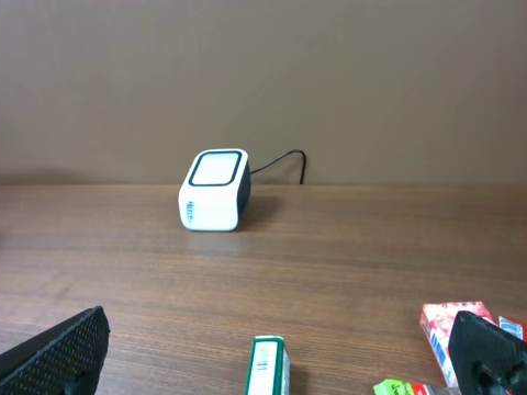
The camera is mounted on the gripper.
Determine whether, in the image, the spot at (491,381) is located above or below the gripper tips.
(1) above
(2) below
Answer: (2)
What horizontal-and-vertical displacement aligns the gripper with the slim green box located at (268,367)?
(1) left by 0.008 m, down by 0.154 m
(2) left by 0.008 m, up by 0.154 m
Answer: (1)
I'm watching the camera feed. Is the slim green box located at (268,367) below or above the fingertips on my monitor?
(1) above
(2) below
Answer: (2)
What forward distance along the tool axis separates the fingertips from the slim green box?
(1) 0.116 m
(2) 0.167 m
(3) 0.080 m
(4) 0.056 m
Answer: (1)
